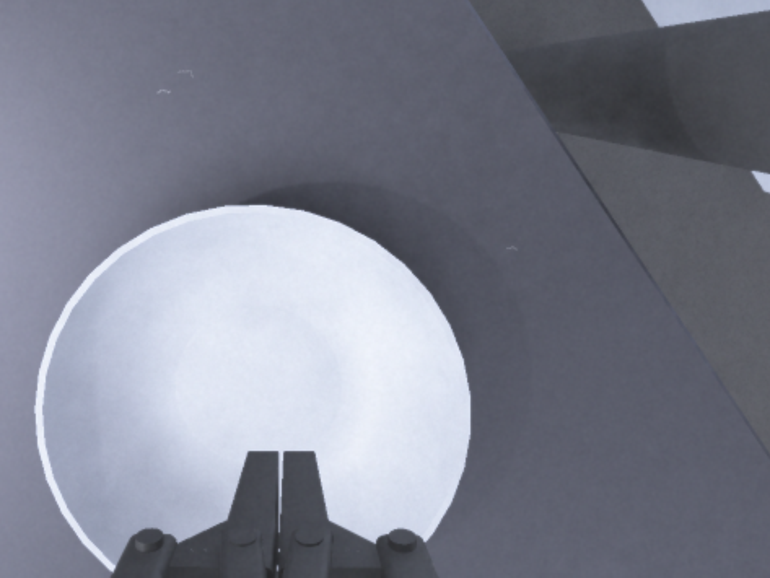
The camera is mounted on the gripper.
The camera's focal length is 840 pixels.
To grab the bowl at <249, 372>, do I steer left or right? Reply in plain English.

To grasp the bowl at <249, 372>, the jaws have to slide left.

Is the gripper more to the left than the spot at pixel <345, 451> is?

Yes

How much do the fingers need to go left or right to get in line with the spot at pixel <153, 290>? In metres, please. Reply in plain English.

I need to move sideways to line up with the spot at pixel <153, 290>, and the move is 0.061 metres to the left.

